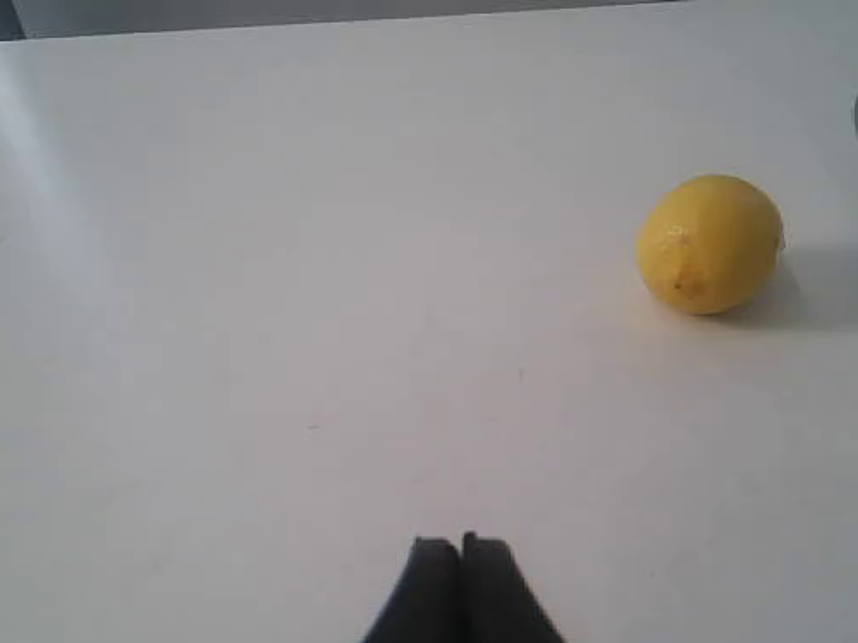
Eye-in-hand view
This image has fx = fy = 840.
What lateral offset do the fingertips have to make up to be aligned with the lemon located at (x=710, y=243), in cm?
Right: 10.2 cm.
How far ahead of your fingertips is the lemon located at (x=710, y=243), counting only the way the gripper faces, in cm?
~23.3 cm.
